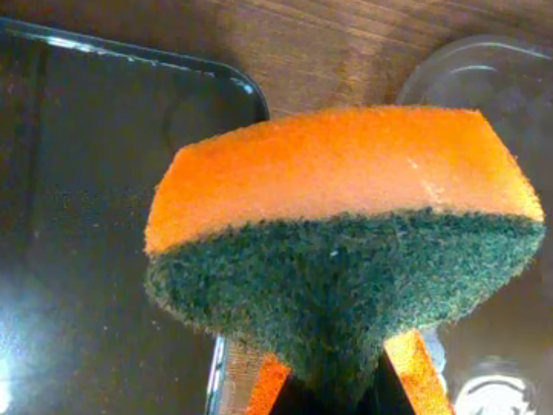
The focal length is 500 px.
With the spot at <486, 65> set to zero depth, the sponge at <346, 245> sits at -7.0 inches.
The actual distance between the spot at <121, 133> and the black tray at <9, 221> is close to 3.0 inches.
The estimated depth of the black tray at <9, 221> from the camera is 11.0 inches.
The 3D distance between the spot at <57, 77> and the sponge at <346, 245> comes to 9.3 inches.
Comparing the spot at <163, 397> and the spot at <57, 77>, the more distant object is the spot at <163, 397>.
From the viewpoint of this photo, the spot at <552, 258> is 10.5 inches away.
